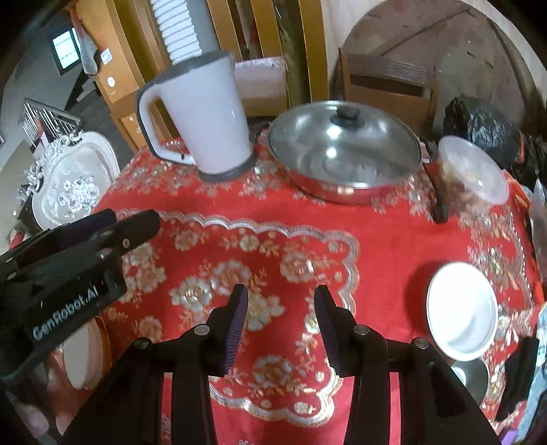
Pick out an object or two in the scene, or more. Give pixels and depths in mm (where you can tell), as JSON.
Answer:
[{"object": "kettle", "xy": [202, 116], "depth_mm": 294}, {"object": "white bowl", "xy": [462, 312]}, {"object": "lidded pan", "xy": [345, 151], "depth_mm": 388}, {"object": "white plate", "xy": [84, 356]}, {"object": "red cloth", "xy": [393, 246], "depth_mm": 285}, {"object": "steel bowl", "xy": [470, 375]}]

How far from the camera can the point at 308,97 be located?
85.4 cm

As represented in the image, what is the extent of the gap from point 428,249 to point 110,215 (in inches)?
15.84

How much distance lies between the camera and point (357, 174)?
0.366 m

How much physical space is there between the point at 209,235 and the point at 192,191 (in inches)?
5.14

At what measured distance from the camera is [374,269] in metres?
0.273

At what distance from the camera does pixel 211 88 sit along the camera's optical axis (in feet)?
0.848

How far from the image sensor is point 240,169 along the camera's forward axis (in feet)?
1.343

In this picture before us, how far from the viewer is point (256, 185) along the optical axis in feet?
1.283

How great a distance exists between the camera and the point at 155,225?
0.121 m

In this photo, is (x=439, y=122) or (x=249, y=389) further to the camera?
(x=439, y=122)

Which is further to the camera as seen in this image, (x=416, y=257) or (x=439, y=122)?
(x=439, y=122)

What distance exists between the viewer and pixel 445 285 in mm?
206

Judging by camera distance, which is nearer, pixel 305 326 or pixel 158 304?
pixel 305 326

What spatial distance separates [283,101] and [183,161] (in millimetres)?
625

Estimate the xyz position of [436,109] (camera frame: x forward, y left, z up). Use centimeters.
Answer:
(52.6, -60.0, 48.0)

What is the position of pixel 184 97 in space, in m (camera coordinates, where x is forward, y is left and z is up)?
(0.256, 0.149, 0.217)

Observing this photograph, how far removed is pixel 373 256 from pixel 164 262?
34.2cm
